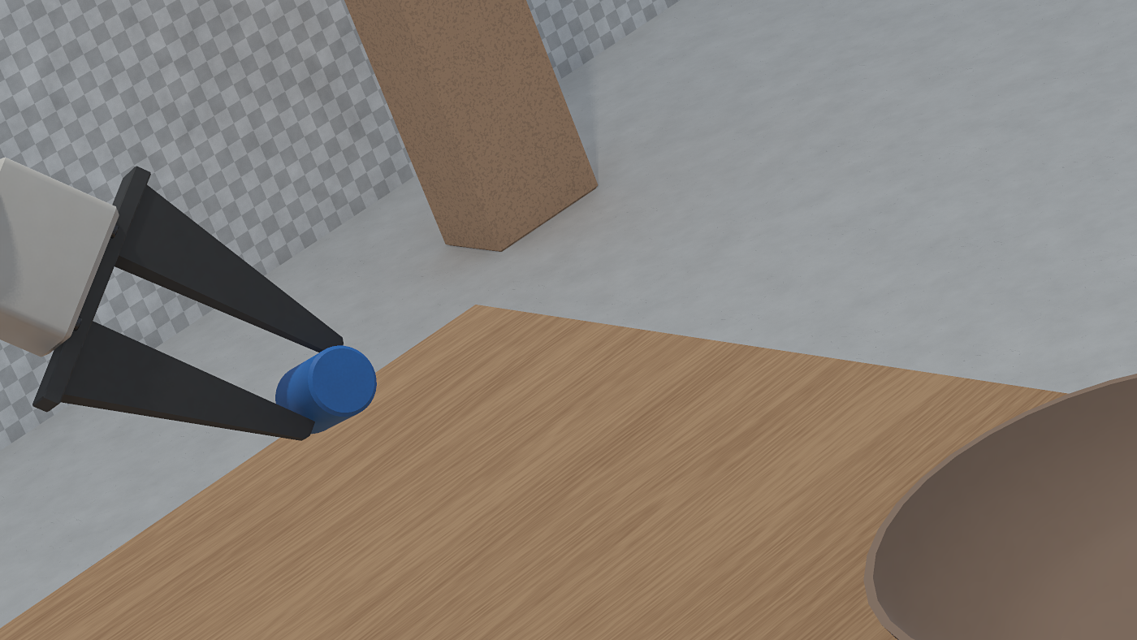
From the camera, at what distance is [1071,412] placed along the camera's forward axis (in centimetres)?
95.4

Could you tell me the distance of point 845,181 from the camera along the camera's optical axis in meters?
3.84

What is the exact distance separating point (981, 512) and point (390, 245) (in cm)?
334.3

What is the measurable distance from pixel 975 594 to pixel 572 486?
253 mm

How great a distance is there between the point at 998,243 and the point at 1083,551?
258.2 cm

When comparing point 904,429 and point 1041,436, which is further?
point 904,429

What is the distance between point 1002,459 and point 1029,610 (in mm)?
55

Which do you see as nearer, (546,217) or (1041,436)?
(1041,436)

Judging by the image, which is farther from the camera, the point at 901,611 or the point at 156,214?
the point at 156,214

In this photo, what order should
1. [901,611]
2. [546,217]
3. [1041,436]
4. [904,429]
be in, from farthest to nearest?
[546,217], [904,429], [1041,436], [901,611]

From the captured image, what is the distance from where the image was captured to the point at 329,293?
416.9 centimetres

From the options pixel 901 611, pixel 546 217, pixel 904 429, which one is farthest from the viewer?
pixel 546 217

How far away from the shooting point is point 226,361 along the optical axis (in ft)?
13.37

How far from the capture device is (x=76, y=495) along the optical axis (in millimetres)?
3829

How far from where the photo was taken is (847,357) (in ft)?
11.02

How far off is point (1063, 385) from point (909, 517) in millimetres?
2215

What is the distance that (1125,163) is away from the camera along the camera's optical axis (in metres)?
3.57

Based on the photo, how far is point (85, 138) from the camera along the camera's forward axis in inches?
162.52

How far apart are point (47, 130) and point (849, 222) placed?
116.4 centimetres

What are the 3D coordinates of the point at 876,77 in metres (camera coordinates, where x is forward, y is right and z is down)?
(4.156, 0.441, -0.347)

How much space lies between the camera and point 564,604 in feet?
3.46

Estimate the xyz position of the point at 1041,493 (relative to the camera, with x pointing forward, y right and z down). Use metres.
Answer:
(0.949, 0.155, 0.057)

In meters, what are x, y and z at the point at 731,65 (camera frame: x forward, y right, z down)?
(4.433, 0.249, -0.389)
